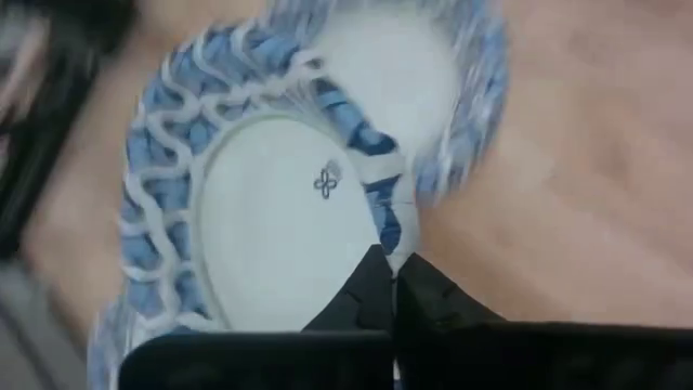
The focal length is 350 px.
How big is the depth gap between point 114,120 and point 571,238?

188 mm.

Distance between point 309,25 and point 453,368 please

306 mm.

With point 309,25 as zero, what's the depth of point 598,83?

-40 mm.

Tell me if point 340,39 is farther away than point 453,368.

Yes.

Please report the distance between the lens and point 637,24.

252 mm.

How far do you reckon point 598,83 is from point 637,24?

47 mm.

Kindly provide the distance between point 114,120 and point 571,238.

523 mm.

